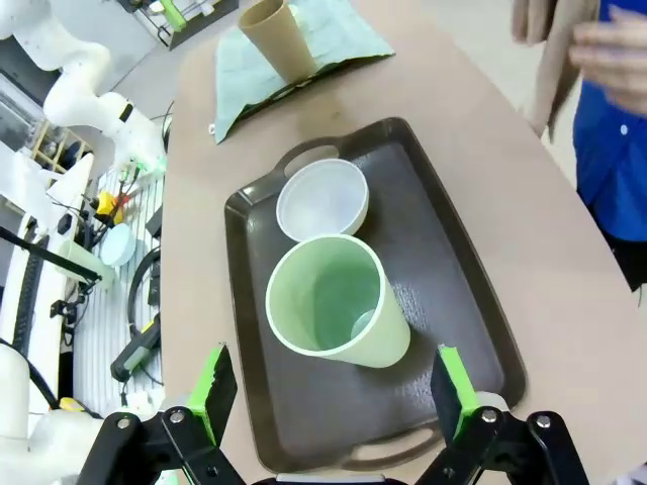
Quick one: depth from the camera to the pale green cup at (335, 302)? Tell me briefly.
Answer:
About 34.4 centimetres from the camera.
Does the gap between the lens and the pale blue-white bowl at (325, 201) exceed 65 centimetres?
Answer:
no
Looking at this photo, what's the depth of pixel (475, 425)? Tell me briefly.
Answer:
8.7 centimetres or so.
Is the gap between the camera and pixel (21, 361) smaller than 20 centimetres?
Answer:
no
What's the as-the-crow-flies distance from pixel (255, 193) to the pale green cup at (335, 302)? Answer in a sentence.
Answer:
That's roughly 25.3 centimetres.
